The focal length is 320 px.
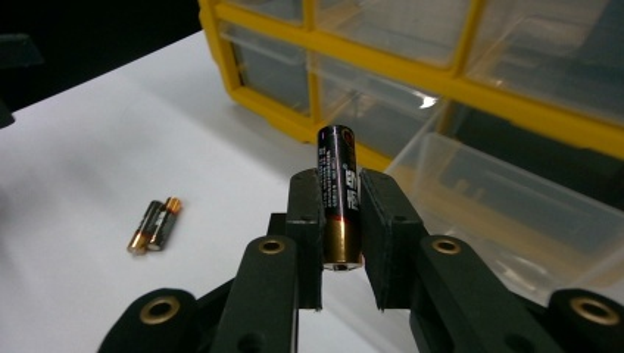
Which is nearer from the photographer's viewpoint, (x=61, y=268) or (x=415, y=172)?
(x=415, y=172)

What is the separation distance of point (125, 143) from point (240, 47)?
0.570 ft

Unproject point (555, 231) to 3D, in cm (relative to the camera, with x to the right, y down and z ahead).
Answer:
(13.7, 3.1, 17.8)

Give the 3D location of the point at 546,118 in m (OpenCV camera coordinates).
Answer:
(0.128, -0.031, 0.173)

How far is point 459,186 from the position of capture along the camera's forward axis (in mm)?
204

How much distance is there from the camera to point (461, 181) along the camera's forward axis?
0.658 feet

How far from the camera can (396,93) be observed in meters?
0.23

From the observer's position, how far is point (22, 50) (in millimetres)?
280

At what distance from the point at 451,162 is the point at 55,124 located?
0.47 metres

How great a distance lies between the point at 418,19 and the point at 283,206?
7.00 inches

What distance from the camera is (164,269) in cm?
25.5

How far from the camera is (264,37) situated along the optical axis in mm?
289

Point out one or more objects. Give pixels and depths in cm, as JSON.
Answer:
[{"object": "drawer", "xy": [508, 199], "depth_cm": 18.5}, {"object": "battery", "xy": [337, 193], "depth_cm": 9.7}]

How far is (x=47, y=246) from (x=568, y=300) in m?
0.36

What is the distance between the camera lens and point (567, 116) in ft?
0.55

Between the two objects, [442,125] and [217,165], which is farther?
[217,165]

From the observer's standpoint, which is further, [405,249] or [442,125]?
[442,125]

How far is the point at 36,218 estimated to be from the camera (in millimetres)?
303
